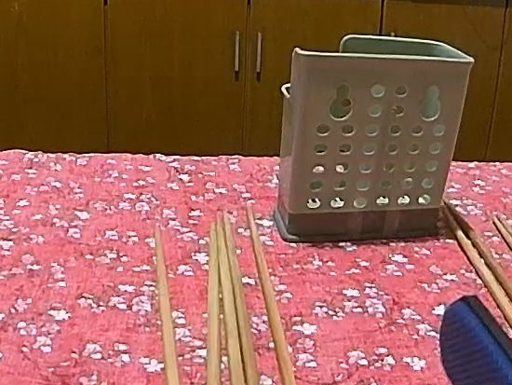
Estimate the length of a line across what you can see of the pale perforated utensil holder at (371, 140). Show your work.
Actual size ≈ 15.8 cm
Edges: (369, 240), (380, 35)
Size in the image = √((380 − 369)² + (240 − 35)²) = 205 px
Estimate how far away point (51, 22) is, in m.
1.451
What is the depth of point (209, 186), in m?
0.498
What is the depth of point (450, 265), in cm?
38.3
